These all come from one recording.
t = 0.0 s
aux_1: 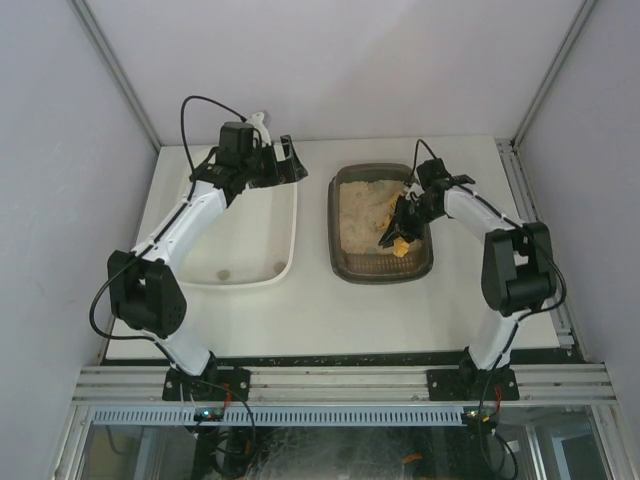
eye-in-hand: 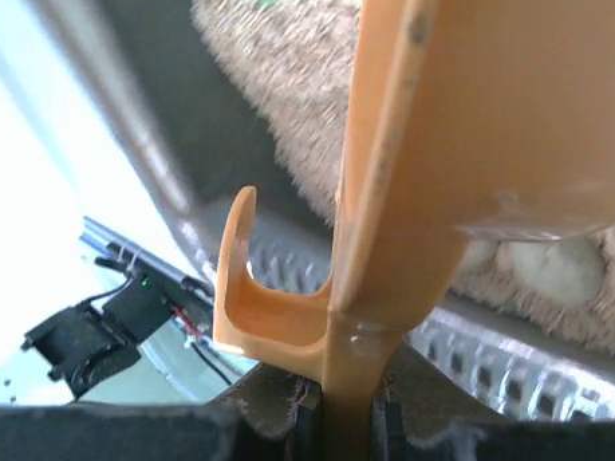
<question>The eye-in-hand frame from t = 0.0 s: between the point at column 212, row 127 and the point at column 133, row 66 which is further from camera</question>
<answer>Farther: the point at column 212, row 127</answer>
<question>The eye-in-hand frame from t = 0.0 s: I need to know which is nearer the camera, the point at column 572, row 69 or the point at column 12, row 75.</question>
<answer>The point at column 572, row 69, it seems.</answer>
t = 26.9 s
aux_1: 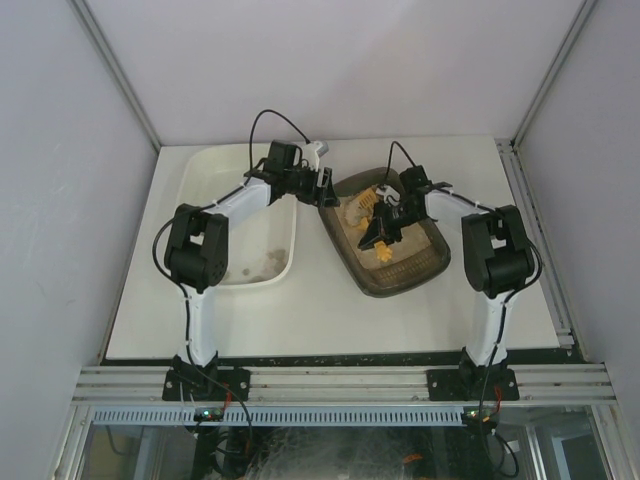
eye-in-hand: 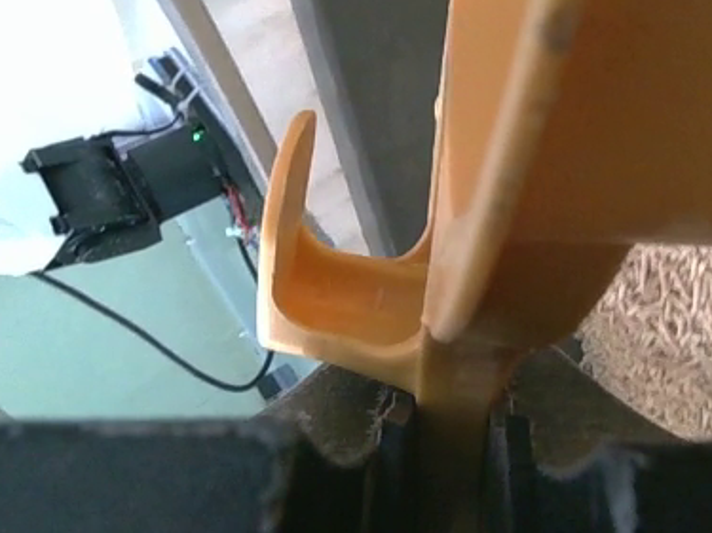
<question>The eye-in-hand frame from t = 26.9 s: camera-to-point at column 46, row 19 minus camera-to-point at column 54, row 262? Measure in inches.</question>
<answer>The point at column 46, row 19 sits 9.3 inches further back.</answer>
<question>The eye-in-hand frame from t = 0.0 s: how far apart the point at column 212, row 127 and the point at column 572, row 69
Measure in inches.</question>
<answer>Estimated: 7.5 inches.</answer>
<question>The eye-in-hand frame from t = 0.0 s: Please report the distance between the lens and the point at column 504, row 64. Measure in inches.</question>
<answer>The depth is 2.5 inches.</answer>
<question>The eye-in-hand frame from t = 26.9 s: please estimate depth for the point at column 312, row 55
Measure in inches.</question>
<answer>Approximately 6.7 inches.</answer>
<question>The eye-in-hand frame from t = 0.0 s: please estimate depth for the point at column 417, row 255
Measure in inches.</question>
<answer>Its depth is about 3.3 inches.</answer>
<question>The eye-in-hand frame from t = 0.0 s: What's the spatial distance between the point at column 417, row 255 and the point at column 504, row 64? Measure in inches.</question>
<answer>Around 1.3 inches.</answer>
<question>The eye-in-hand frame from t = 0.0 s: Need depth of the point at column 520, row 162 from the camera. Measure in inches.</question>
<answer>It's roughly 2.8 inches from the lens.</answer>
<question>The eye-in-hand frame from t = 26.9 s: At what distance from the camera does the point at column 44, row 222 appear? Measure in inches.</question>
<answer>It's 20.7 inches away.</answer>
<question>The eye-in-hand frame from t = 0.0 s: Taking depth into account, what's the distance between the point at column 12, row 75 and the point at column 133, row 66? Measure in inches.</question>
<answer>About 4.2 inches, straight-line.</answer>
